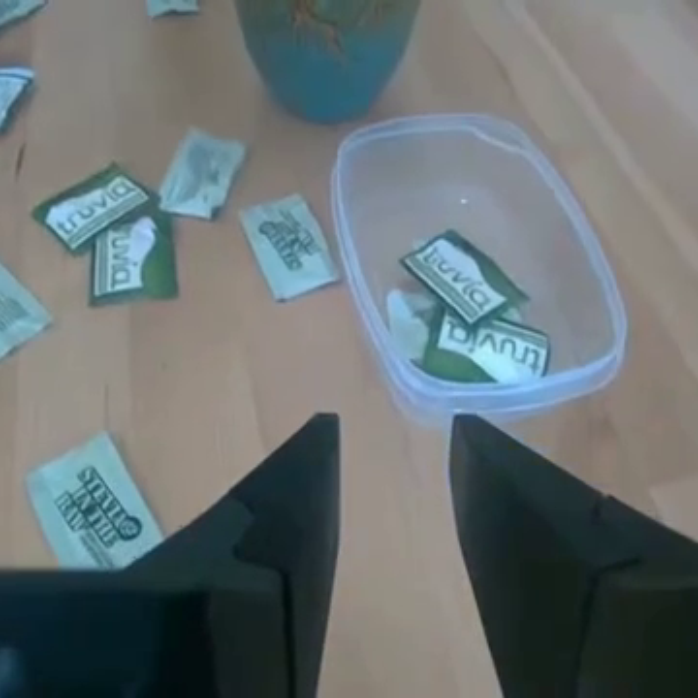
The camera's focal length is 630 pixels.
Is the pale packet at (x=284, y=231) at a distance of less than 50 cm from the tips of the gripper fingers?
Yes
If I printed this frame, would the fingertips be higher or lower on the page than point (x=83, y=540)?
Higher
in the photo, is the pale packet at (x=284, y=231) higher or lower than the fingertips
Higher
